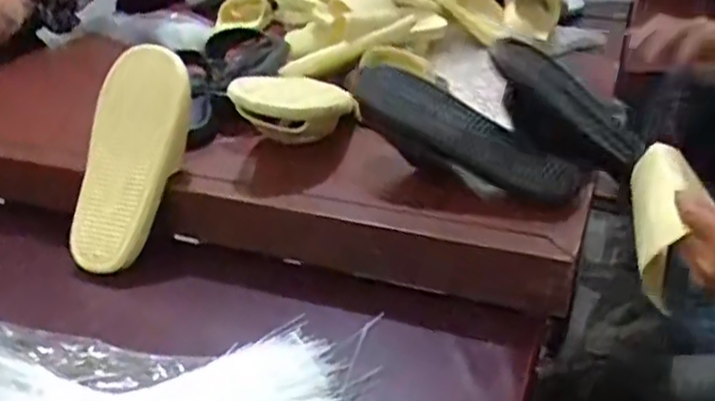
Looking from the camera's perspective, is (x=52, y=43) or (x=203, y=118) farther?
(x=52, y=43)

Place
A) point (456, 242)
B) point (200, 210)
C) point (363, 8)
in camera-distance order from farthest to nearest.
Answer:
point (363, 8) > point (200, 210) > point (456, 242)

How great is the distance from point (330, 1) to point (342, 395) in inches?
28.34

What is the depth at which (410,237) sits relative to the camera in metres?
0.65

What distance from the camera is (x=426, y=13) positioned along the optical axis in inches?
42.39

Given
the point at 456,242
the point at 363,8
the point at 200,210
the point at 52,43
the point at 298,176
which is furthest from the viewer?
the point at 52,43

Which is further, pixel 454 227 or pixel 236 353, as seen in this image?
pixel 454 227

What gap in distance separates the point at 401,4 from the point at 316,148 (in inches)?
16.30

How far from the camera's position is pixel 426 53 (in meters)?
1.20

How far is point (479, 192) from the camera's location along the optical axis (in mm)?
726

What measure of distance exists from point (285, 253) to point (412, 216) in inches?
5.57

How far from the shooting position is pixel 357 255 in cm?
69.4

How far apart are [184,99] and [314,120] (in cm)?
14.1

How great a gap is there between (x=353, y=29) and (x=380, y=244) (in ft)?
2.12

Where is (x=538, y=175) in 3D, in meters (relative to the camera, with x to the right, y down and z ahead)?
(0.196, -0.027, 0.745)

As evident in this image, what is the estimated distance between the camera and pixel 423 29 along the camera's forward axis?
1.13m

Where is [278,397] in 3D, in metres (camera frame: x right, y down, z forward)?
(-0.062, 0.155, 0.537)

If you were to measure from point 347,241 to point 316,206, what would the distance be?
0.153 ft

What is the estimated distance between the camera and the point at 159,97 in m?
0.74

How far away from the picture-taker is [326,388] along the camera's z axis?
55.9cm

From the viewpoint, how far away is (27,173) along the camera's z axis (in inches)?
30.76

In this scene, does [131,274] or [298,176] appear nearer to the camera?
[131,274]

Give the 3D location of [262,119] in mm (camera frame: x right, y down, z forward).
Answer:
(-108, -91, 773)
